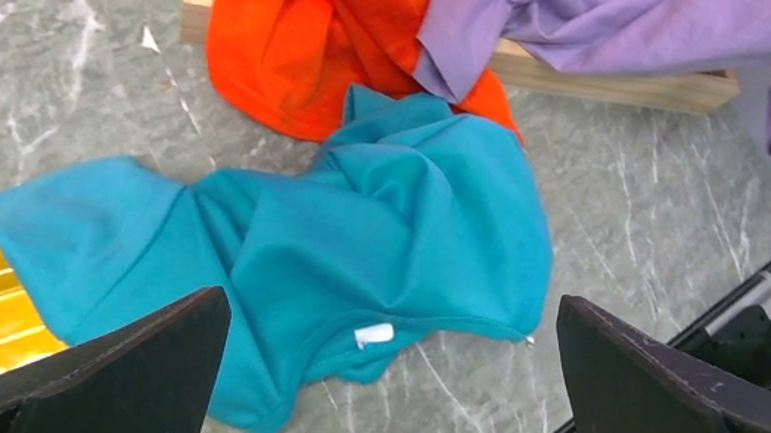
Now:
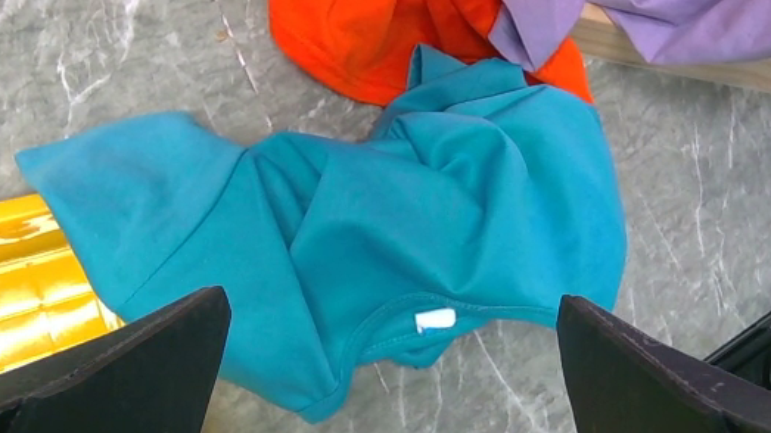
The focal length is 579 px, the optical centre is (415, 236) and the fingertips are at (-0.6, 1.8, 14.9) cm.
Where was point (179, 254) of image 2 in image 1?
[123, 282]
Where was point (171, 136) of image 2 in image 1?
[117, 177]
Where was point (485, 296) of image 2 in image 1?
[417, 309]
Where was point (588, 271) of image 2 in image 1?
[515, 281]
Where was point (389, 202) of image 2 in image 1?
[322, 227]
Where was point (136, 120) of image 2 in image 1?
[84, 165]
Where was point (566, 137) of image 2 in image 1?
[488, 160]
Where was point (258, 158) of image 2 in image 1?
[198, 193]
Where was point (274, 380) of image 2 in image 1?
[222, 400]
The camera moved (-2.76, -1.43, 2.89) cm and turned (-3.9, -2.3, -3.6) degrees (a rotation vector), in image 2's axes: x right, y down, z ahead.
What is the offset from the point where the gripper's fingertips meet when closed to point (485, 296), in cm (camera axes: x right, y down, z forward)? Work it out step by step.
Match in image 1: (417, 309)
Lens distortion: small
With the camera's turn undone = (417, 309) rotated by (3.9, 2.3, 3.6) degrees = (437, 270)
Parallax in x = 437 - 485 = -48 px
Pixels from centre = 437 - 415 = 22 px
Depth = (focal length × move right - pixels from centre × move ahead) / parallax = (579 × (-2.76) - 22 × 2.89) / (-48) = (-1598.04 - 63.58) / (-48) = -1661.62 / (-48) = 34.6 cm
Right of the camera = (x - centre x) × depth / focal length = (485 - 415) × 34.6 / 579 = 4.2 cm
Down from the camera = (y - centre y) × depth / focal length = (296 - 236) × 34.6 / 579 = 3.6 cm
From the fingertips = (right, down, depth) - fingertips = (4.2, 3.6, 34.6) - (-0.6, 1.8, 14.9) = (4.8, 1.8, 19.7) cm
Would closing now pinch that exact spot? no
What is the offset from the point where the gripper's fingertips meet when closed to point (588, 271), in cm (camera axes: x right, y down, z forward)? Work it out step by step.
Match in image 1: (515, 281)
Lens distortion: small
With the camera's turn undone = (515, 281) rotated by (3.9, 2.3, 3.6) degrees = (537, 249)
Parallax in x = 537 - 588 = -51 px
Pixels from centre = 537 - 415 = 122 px
Depth = (focal length × move right - pixels from centre × move ahead) / parallax = (579 × (-2.76) - 122 × 2.89) / (-51) = (-1598.04 - 352.58) / (-51) = -1950.62 / (-51) = 38.2 cm
Right of the camera = (x - centre x) × depth / focal length = (588 - 415) × 38.2 / 579 = 11.4 cm
Down from the camera = (y - centre y) × depth / focal length = (271 - 236) × 38.2 / 579 = 2.3 cm
From the fingertips = (right, down, depth) - fingertips = (11.4, 2.3, 38.2) - (-0.6, 1.8, 14.9) = (12.0, 0.5, 23.3) cm
Would closing now pinch that exact spot? no
